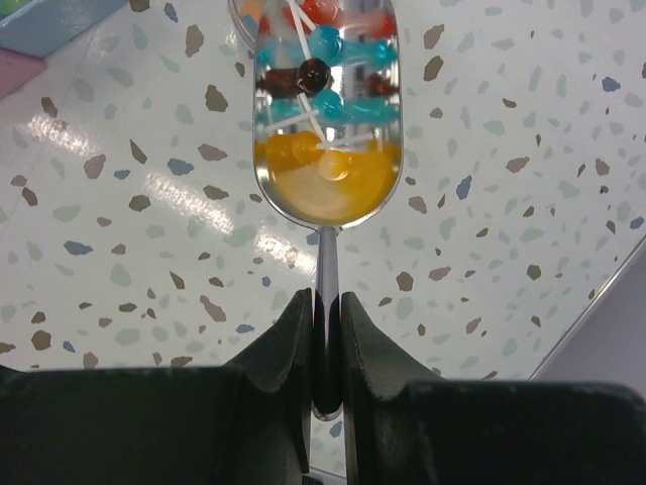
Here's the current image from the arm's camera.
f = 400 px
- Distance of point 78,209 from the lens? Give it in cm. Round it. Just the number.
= 30
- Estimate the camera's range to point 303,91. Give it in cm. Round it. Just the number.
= 14
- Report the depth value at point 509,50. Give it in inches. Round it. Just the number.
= 12
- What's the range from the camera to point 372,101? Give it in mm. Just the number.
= 141
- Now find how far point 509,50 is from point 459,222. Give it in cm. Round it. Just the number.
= 15
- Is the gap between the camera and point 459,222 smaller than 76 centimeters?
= yes
